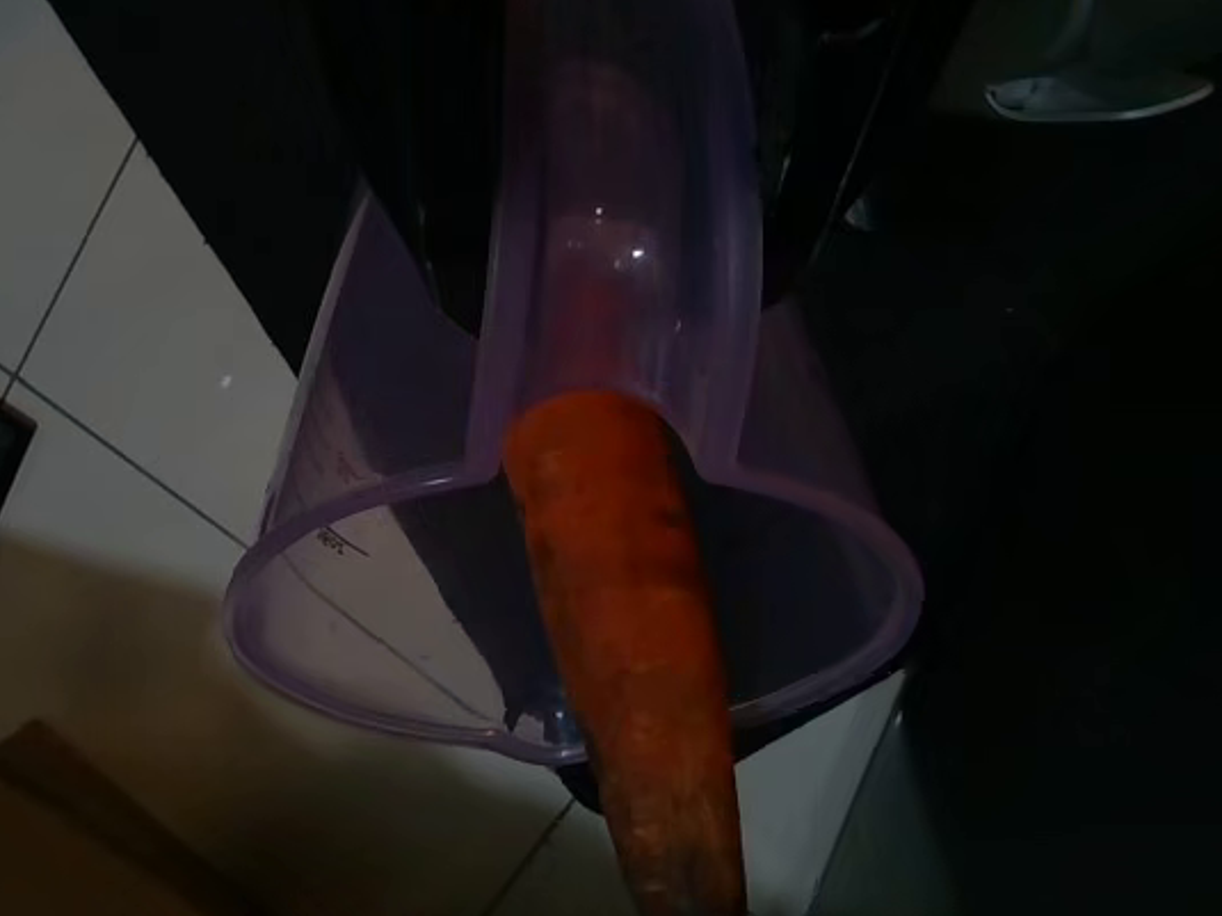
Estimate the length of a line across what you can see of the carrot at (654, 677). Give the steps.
Actual span ≈ 1.9 cm
Opposite edges: (570, 698), (721, 661)
Span in pixels = √((721 − 570)² + (698 − 661)²) = 155 px
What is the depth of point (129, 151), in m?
0.764
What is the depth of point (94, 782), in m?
0.837
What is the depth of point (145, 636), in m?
0.819
